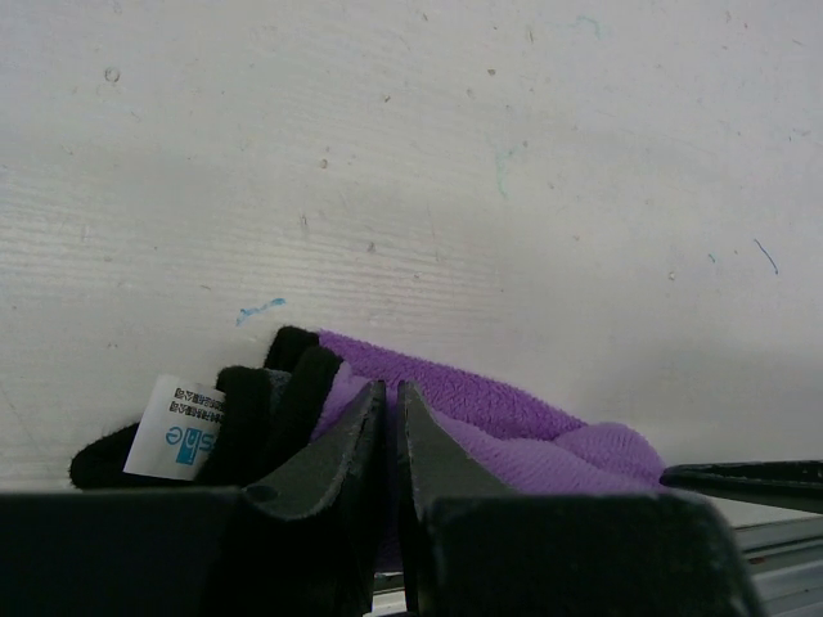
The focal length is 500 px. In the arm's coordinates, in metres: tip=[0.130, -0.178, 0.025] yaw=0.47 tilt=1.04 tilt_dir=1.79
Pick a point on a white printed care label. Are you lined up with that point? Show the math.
White printed care label: at (178, 429)
Spot straight below the gripper: (392, 395)
Error right in the picture ≈ -0.056 m
Error up in the picture ≈ -0.006 m
Picture right, in the arm's axes = (cos(yaw), sin(yaw)) = (cos(0.47), sin(0.47)) = (0.892, 0.453)
Picture up, in the arm's axes = (-sin(yaw), cos(yaw)) = (-0.453, 0.892)
Move = error right * picture right + error up * picture up = -0.056 * (0.892, 0.453) + (-0.006) * (-0.453, 0.892) = (-0.047, -0.031) m
Goal = tip + move = (0.130, -0.178) + (-0.047, -0.031) = (0.083, -0.209) m
Distance to move = sqrt((-0.047)^2 + (-0.031)^2) = 0.056 m
Lined up (within 0.02 m)? 0.056 >= 0.02, so no
